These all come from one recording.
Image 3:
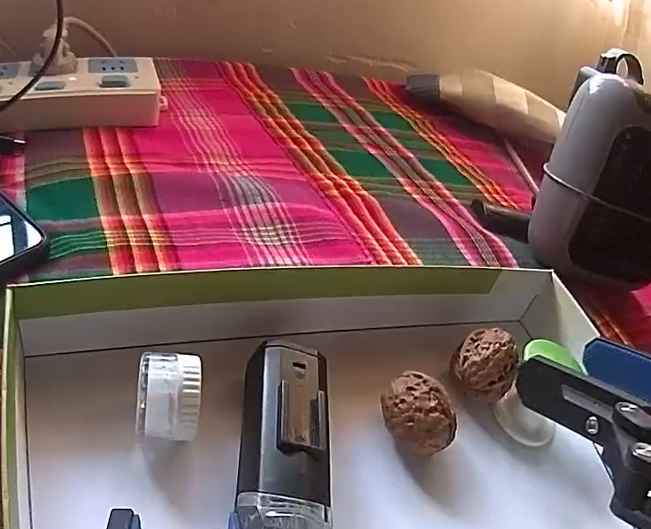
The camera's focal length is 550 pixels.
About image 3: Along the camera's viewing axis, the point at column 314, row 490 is 14.6cm out.
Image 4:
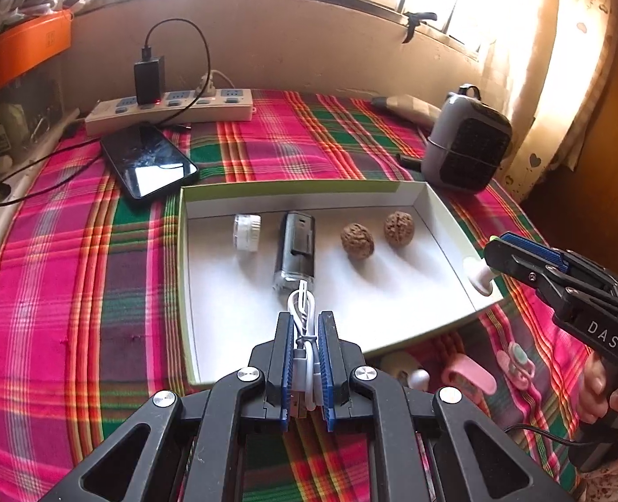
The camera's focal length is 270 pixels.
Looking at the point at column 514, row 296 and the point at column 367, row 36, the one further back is the point at column 367, row 36.
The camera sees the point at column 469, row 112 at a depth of 25.1cm.
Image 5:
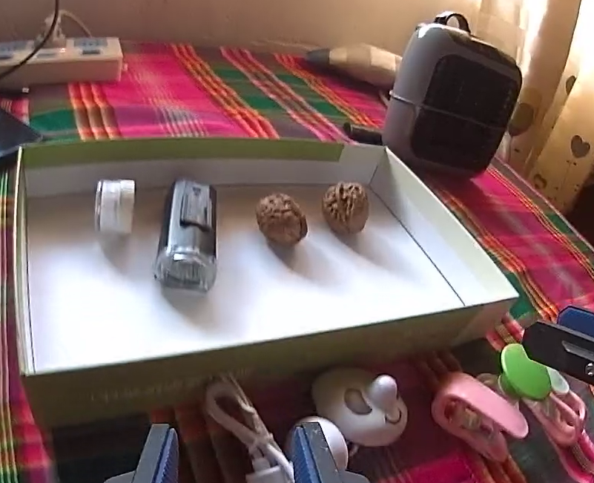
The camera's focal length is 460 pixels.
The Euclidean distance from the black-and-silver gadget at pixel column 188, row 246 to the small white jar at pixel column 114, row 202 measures 4.5cm.
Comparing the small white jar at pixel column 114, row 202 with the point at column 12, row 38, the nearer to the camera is the small white jar at pixel column 114, row 202.
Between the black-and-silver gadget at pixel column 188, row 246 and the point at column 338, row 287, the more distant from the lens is the point at column 338, row 287.
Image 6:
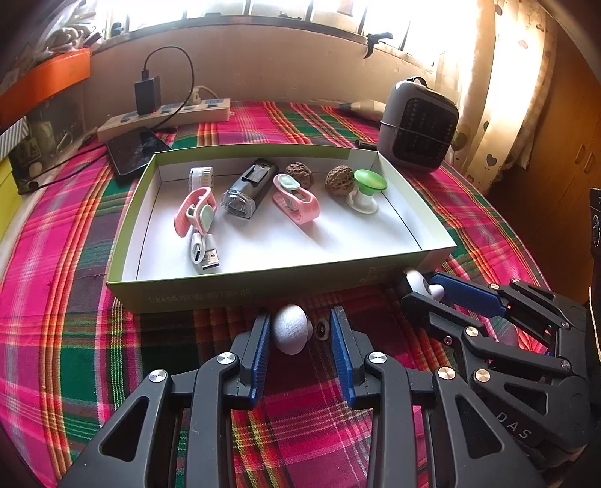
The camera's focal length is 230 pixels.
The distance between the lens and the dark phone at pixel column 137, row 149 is 22.4cm.
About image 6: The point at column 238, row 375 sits 7.4cm from the camera.
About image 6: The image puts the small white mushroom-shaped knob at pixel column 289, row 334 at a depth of 10.6cm.
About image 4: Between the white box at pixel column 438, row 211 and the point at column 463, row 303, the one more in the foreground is the point at column 463, row 303.
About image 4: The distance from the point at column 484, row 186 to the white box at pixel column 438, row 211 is 14.6cm.
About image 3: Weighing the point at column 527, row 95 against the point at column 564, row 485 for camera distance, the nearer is the point at column 564, row 485.
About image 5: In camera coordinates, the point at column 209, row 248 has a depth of 20.7cm.
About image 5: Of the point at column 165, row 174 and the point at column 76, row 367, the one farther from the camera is the point at column 165, row 174.
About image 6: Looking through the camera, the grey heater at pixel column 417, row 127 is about 25.3cm away.
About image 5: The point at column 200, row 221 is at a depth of 21.5cm.
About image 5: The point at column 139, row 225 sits 23.3cm from the camera.
